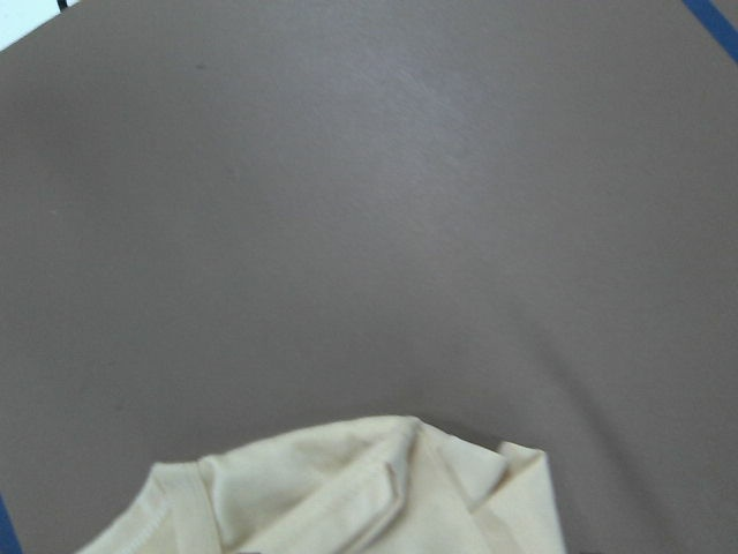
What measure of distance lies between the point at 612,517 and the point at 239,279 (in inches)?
7.46

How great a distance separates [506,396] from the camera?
0.741ft

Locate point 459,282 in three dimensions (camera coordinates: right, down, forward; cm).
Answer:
(4.0, 0.3, 23.8)

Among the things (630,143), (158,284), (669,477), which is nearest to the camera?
(669,477)

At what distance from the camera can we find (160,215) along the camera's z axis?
0.266m

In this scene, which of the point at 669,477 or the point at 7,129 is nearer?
the point at 669,477

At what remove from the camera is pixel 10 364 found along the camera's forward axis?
26.3 centimetres

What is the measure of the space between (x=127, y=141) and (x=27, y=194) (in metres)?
0.061

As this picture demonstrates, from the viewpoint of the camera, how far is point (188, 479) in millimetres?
235

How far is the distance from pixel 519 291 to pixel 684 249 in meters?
0.071

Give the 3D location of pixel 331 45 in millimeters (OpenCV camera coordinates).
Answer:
(-20, -116, 269)

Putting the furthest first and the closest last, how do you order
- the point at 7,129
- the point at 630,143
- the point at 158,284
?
the point at 7,129, the point at 158,284, the point at 630,143

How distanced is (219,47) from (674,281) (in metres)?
0.246

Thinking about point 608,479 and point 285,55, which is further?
point 285,55

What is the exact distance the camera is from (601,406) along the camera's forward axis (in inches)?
8.67

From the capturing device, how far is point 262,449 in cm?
23.3

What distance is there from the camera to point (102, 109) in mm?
282

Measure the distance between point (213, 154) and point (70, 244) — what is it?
0.086 m

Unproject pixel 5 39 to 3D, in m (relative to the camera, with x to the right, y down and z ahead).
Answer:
(-0.210, -0.135, 0.304)

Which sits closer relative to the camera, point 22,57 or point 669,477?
point 669,477

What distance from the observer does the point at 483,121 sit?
0.822 ft

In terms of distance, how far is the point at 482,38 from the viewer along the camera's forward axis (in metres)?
0.258

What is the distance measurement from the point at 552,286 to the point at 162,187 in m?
0.194
